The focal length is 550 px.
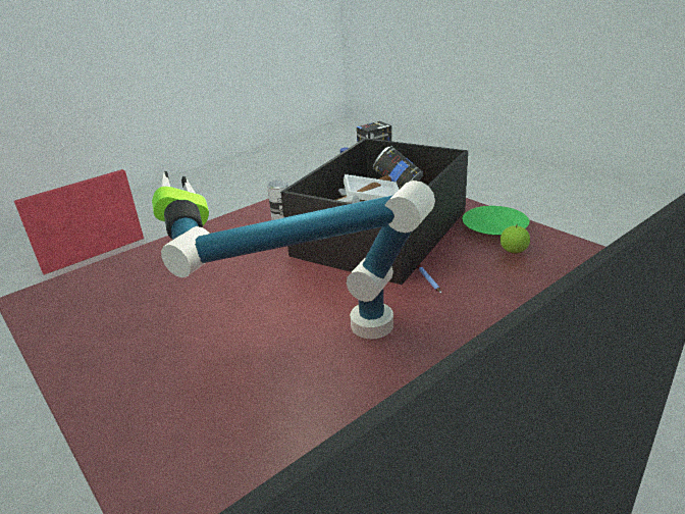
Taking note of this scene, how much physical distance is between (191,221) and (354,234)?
367mm

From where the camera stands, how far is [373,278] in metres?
0.976

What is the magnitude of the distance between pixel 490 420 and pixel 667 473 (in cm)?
145.8

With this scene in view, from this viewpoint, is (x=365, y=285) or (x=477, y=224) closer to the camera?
(x=365, y=285)

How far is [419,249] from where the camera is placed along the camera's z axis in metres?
1.246

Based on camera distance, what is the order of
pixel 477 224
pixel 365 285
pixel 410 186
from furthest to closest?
pixel 477 224 → pixel 365 285 → pixel 410 186

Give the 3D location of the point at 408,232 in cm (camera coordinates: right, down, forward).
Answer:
(10.6, -4.0, 89.0)

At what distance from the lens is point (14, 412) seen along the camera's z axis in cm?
221.5

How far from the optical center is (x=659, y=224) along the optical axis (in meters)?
0.855

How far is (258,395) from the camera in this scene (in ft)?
3.069

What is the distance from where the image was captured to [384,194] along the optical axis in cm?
133.0

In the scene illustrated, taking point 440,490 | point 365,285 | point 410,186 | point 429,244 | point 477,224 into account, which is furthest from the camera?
point 477,224

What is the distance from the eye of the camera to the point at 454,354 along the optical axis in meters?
0.622

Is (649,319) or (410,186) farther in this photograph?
(649,319)

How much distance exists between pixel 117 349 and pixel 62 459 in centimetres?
122.0

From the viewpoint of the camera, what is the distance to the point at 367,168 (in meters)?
1.577

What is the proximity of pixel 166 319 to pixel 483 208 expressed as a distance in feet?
2.760

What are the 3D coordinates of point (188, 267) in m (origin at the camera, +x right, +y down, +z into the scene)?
(-0.254, 0.017, 0.911)

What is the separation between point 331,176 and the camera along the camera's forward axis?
141.8cm

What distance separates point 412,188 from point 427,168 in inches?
23.98

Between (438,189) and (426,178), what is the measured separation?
0.228 m

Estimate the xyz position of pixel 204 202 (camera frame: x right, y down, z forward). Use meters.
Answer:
(-0.264, -0.105, 1.057)
